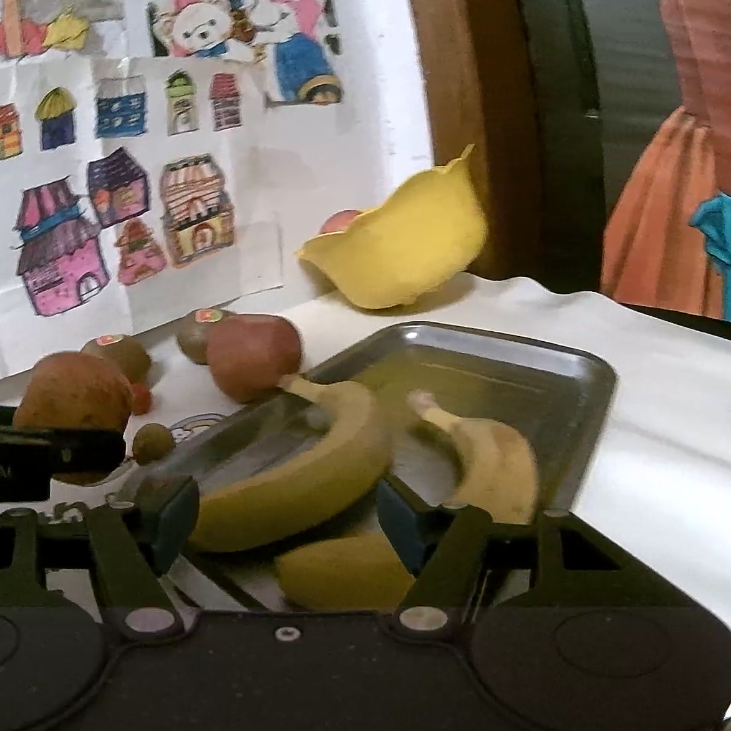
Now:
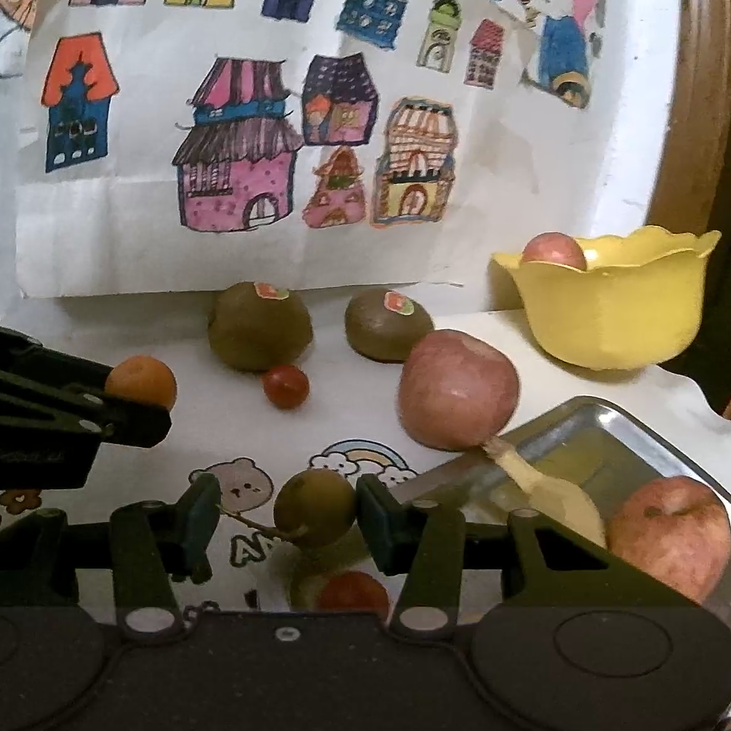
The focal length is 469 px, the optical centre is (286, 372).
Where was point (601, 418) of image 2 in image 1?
[409, 335]
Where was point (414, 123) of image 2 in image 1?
[182, 179]
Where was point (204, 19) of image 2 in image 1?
[6, 168]
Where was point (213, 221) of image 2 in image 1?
[57, 305]
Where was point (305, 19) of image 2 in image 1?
[72, 140]
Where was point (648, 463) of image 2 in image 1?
[463, 351]
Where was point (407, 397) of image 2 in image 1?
[214, 373]
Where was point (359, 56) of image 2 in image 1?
[121, 149]
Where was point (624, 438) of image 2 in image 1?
[434, 342]
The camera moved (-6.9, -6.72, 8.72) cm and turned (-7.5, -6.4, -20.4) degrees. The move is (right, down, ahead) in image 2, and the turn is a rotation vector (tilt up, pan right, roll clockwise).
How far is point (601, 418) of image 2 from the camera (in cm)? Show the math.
Match in image 1: (409, 335)
Lens distortion: too large to triangulate
Estimated depth ≈ 28.5 cm
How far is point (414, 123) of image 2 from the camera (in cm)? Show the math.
Match in image 1: (182, 179)
Lens distortion: too large to triangulate
Estimated depth ≈ 29.7 cm
